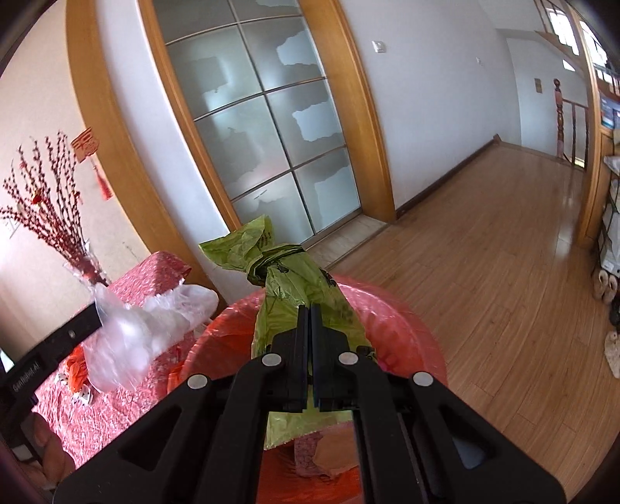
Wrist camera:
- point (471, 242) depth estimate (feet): 4.1
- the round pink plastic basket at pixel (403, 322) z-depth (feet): 0.7
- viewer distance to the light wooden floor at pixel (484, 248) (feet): 3.8
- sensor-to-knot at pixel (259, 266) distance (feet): 0.5
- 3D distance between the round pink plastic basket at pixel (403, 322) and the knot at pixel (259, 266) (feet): 0.5
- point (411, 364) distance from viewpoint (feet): 0.7
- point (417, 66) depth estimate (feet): 4.1
